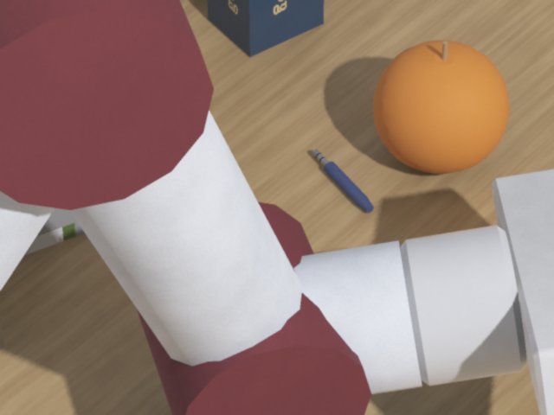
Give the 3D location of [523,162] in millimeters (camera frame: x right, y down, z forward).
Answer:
(125, -23, 1075)

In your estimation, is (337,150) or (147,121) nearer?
(147,121)

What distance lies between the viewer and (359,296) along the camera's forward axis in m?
0.87

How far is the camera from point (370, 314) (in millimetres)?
865

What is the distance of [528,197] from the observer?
927 mm

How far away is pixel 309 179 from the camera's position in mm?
1066

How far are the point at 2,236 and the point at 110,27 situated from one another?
0.332 ft

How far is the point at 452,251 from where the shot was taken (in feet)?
2.87

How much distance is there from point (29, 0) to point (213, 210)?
5.67 inches

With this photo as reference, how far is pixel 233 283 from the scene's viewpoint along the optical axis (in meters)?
0.80

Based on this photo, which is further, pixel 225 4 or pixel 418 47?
pixel 225 4

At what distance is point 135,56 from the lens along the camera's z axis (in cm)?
65.8

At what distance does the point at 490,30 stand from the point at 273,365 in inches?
14.34

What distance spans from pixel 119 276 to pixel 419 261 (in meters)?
0.14

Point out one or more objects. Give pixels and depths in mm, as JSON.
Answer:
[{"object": "plug", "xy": [344, 182], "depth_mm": 1055}]

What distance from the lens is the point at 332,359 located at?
0.85m

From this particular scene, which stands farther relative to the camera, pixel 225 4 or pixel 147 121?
pixel 225 4

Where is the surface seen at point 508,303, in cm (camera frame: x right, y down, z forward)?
(9.4, 3.9, 86.1)
